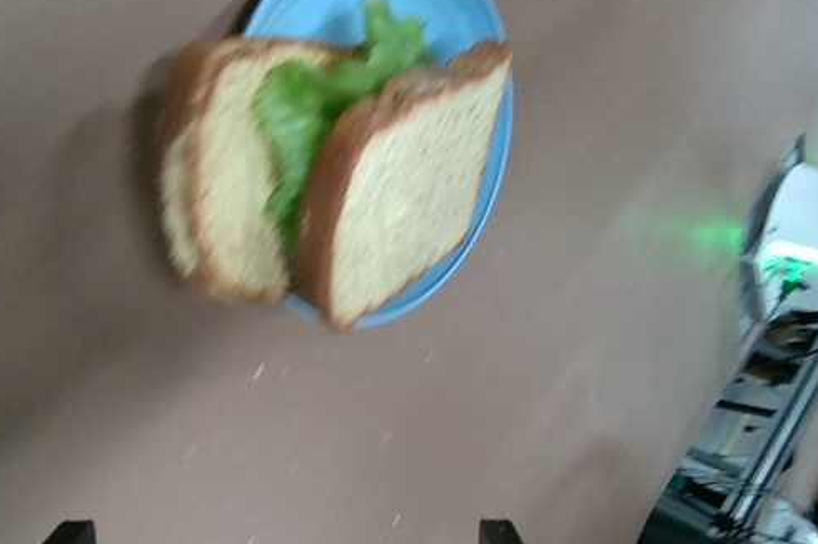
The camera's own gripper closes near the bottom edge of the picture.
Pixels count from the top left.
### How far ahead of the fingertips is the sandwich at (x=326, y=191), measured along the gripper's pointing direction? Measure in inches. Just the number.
4

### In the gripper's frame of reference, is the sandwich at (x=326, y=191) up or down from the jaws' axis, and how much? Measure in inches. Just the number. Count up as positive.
4

